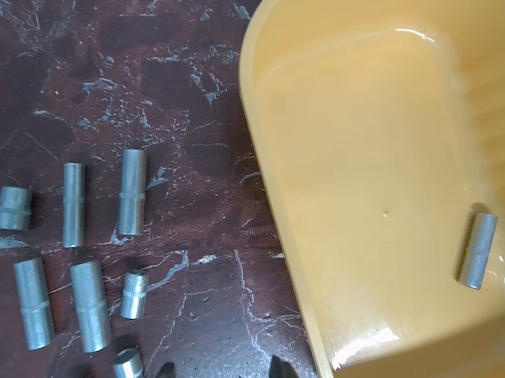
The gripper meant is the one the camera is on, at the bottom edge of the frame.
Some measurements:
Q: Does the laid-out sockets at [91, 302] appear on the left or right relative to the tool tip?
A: left
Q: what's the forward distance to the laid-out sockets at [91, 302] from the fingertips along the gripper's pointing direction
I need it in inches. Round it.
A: 3 in
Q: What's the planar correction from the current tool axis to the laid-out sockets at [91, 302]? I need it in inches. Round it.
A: left: 3 in, down: 2 in
